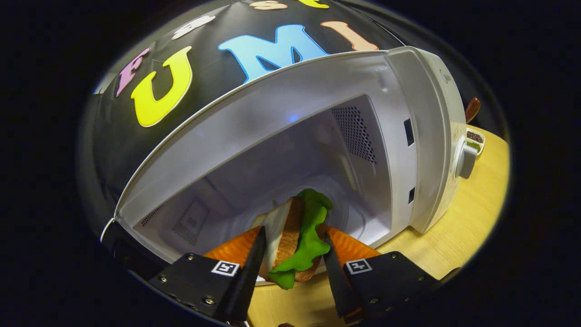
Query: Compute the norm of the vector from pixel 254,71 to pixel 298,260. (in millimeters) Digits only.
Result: 483
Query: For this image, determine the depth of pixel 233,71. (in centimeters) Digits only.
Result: 31.7
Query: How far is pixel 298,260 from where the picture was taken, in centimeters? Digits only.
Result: 8.8
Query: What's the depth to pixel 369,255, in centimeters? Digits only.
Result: 7.0
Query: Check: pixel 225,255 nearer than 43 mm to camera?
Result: no
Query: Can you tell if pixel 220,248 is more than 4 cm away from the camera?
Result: yes
